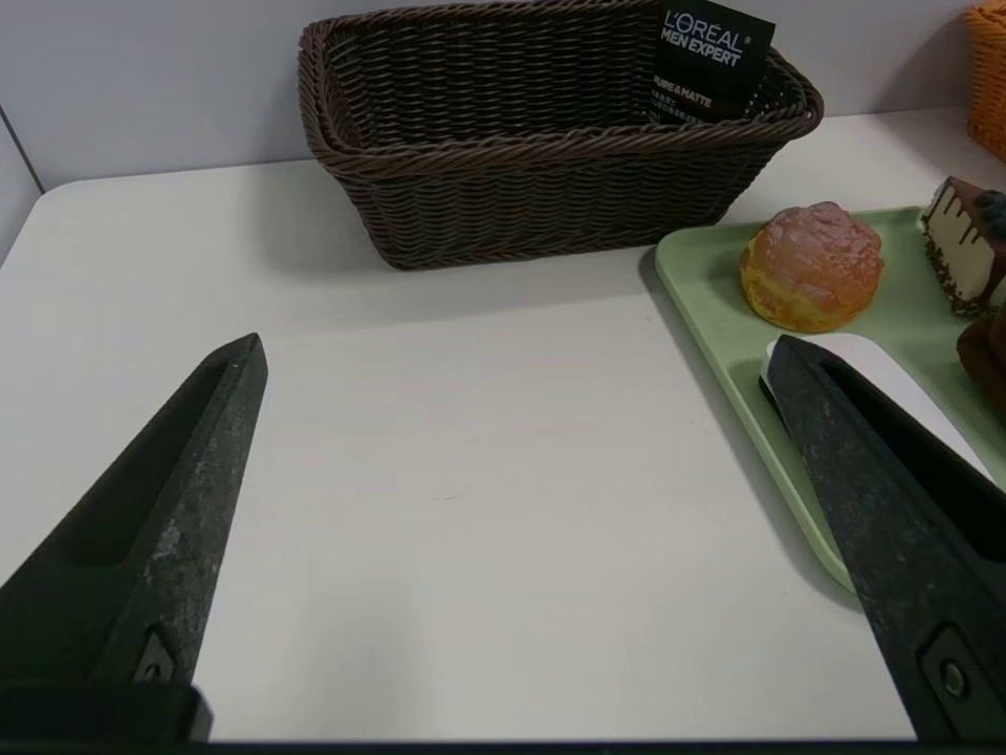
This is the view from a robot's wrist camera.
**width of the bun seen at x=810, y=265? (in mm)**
Something like 70mm.

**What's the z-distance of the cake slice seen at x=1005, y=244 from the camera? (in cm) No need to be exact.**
It's about 37cm away.

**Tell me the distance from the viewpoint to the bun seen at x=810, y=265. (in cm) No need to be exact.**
Its depth is about 36cm.

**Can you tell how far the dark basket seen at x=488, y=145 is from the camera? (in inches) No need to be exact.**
Looks like 14in.

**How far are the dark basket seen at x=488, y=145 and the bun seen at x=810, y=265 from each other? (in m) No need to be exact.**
The distance is about 0.18m.

